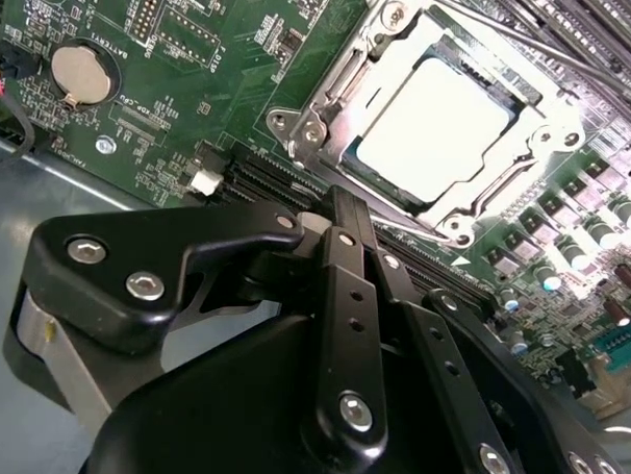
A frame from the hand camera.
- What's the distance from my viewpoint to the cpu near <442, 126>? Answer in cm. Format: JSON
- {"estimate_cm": 15}
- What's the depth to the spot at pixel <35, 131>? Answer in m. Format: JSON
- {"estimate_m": 0.16}
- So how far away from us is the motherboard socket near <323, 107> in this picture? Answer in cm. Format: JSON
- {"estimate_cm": 15}
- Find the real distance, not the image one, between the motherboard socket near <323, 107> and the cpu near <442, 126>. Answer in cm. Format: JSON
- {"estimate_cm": 4}
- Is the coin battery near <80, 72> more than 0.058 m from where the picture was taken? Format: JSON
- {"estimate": true}
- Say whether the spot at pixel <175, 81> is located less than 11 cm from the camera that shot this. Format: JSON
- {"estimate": false}
